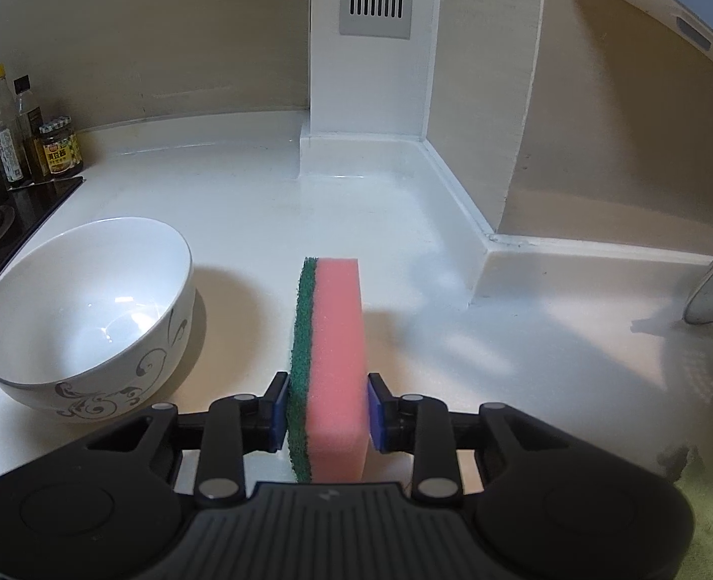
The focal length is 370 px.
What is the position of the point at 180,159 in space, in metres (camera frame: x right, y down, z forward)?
(-0.265, -0.199, 0.500)

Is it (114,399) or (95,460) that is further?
(114,399)

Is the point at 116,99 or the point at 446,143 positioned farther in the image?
the point at 116,99

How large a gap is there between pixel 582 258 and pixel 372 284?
0.183 m

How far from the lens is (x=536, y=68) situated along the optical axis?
188 millimetres

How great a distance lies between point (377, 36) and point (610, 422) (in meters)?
0.438

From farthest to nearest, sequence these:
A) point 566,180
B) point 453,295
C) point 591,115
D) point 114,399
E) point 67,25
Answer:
point 67,25 → point 453,295 → point 566,180 → point 591,115 → point 114,399

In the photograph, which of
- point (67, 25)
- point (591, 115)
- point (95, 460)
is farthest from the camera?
point (67, 25)

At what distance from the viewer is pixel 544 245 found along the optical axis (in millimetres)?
272

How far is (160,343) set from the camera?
0.167 metres

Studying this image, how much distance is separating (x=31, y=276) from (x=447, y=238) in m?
0.358

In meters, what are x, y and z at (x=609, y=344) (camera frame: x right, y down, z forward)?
(0.223, 0.047, 0.273)

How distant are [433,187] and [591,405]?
0.262 m

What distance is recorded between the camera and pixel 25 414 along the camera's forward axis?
0.575 feet

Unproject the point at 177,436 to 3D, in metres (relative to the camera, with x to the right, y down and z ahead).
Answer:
(-0.043, 0.036, 0.080)

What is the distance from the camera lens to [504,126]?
0.243 meters

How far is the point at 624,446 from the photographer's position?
19.8cm

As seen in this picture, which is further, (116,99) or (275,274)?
(116,99)

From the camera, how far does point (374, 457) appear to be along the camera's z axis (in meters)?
0.184

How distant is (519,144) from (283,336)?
8.35 inches

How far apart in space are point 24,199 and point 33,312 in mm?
384

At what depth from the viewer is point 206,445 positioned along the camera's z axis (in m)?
0.069

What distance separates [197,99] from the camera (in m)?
0.505
